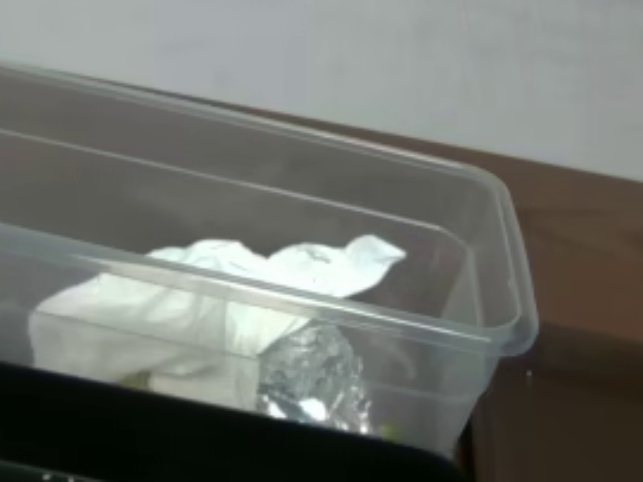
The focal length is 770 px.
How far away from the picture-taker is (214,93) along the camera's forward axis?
613mm

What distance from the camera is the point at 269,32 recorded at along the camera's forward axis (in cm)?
58.6

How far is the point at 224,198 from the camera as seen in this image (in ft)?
1.22

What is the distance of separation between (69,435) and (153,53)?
0.39 meters

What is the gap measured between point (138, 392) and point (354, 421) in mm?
78

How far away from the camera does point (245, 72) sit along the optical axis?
1.980ft

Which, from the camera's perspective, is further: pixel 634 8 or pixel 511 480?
pixel 634 8

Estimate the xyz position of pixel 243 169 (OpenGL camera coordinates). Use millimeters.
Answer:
(-37, 34, -365)

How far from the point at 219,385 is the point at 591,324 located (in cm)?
25.7

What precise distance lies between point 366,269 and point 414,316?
0.12m

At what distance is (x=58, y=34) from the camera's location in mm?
591

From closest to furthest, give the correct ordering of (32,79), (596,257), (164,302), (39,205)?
(164,302) → (32,79) → (39,205) → (596,257)

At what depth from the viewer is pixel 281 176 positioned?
36.4 centimetres

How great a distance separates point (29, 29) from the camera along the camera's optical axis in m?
0.59

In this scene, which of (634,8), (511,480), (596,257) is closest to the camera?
(511,480)

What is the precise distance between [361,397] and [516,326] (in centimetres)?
5.9

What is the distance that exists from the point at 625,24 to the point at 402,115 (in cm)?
17.9

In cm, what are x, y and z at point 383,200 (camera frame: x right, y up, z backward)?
(2.9, 1.9, -36.2)

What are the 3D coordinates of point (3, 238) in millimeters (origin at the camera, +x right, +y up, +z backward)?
(-101, 1, -242)

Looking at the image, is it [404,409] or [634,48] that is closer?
[404,409]

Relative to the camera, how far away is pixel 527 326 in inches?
10.20

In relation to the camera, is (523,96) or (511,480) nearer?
(511,480)

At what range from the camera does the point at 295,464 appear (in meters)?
0.28
